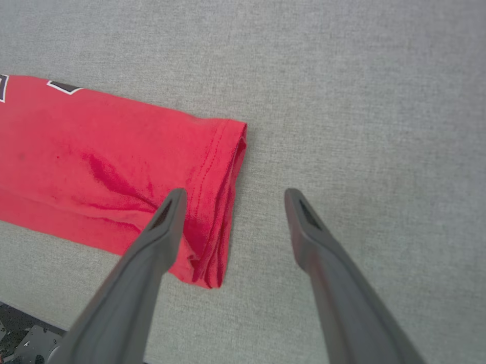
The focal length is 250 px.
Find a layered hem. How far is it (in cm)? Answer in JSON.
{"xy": [234, 149], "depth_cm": 15.6}
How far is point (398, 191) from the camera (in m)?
0.15
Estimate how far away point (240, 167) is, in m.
0.17
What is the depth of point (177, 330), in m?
0.18
